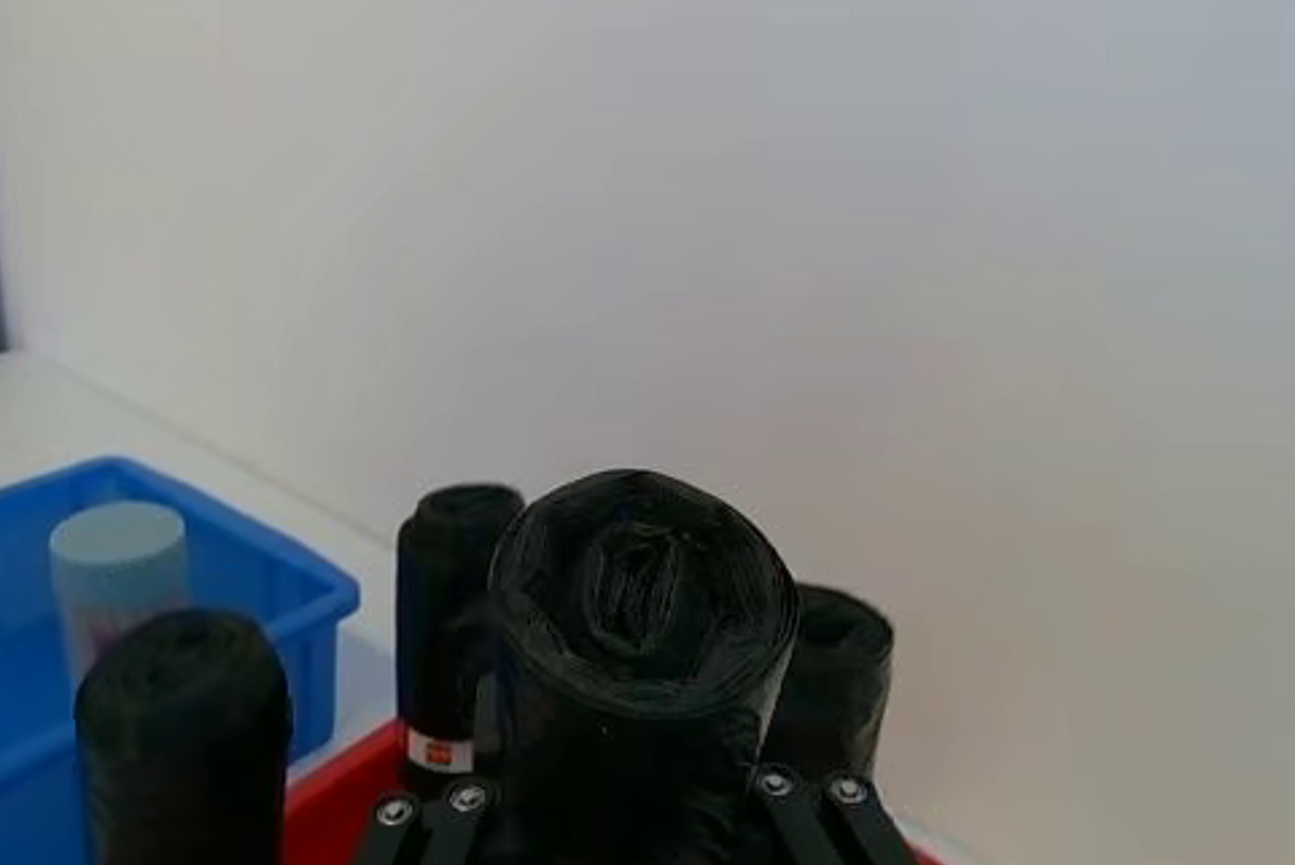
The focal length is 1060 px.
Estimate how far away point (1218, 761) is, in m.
0.338
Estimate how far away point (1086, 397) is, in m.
0.337
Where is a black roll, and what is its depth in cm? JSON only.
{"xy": [181, 704], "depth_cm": 20.3}
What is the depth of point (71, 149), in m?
0.692
